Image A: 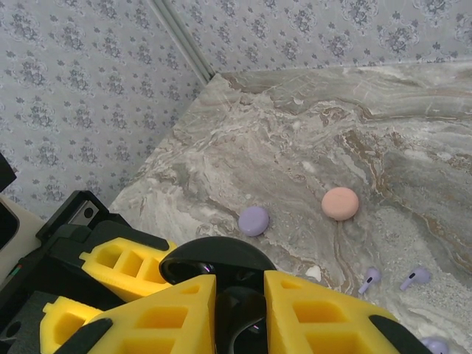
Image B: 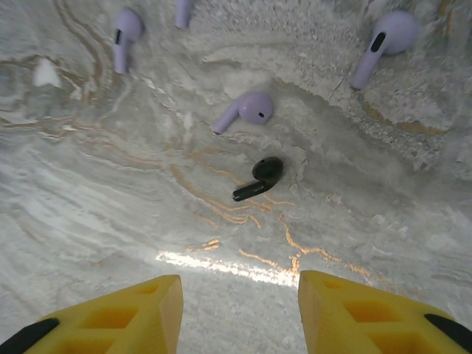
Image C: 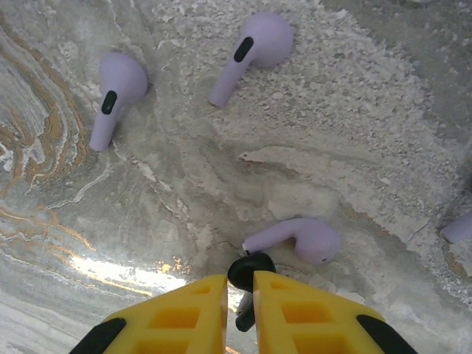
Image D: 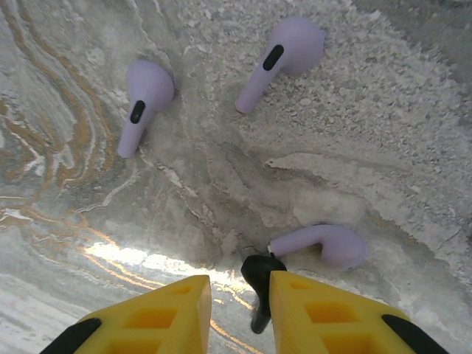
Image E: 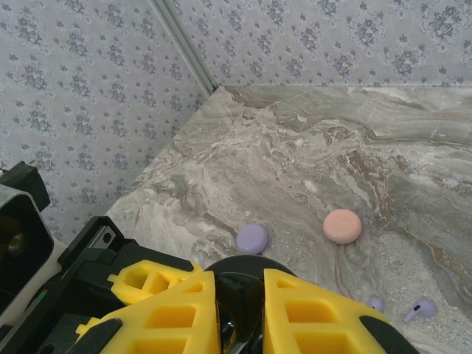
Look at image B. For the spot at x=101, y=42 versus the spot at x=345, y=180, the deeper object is the spot at x=101, y=42.
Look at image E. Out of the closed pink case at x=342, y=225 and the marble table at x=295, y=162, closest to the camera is the closed pink case.
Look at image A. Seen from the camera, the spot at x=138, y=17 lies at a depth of 0.721 m.
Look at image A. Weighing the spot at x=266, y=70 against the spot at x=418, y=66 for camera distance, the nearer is the spot at x=418, y=66.
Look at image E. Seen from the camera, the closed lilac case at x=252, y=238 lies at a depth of 0.432 m.
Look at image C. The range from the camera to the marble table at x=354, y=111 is 0.098 m.
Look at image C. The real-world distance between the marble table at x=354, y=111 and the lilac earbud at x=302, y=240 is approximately 0.048 m.
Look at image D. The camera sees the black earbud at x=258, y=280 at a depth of 0.104 m.
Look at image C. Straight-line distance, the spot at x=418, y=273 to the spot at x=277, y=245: 0.054 m.
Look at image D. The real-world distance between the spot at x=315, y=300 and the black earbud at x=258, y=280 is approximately 0.035 m.
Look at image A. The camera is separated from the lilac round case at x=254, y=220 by 0.446 m.
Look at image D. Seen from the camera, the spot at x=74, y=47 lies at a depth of 0.098 m.
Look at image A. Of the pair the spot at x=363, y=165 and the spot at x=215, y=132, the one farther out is the spot at x=215, y=132.
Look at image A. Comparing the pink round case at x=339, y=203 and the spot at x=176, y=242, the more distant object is the spot at x=176, y=242.
